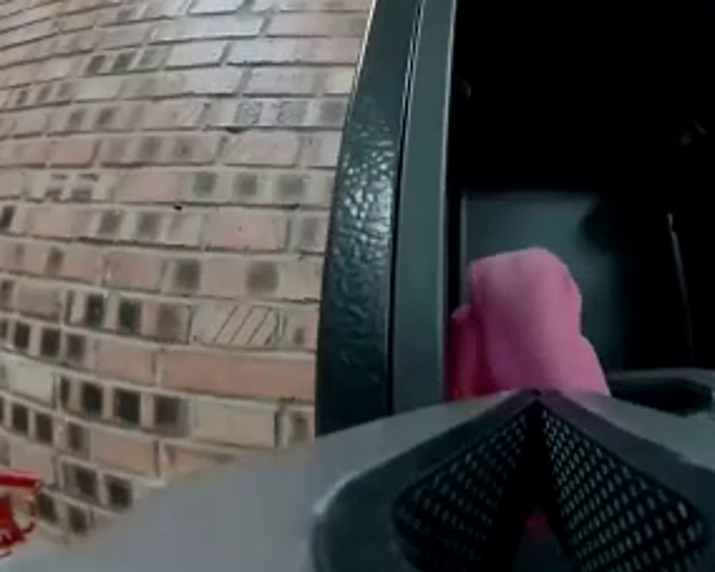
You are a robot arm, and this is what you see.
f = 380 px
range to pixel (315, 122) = 54.1 cm
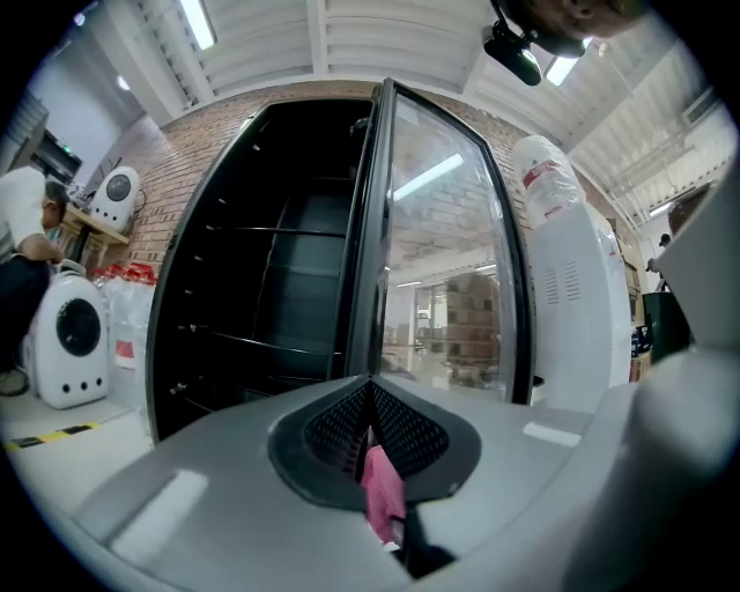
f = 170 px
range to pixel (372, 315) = 14.3 cm
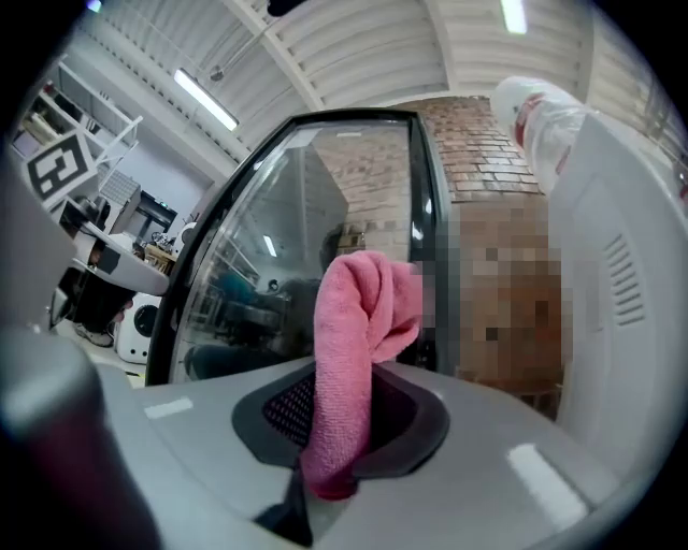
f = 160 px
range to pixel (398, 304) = 10.5 cm
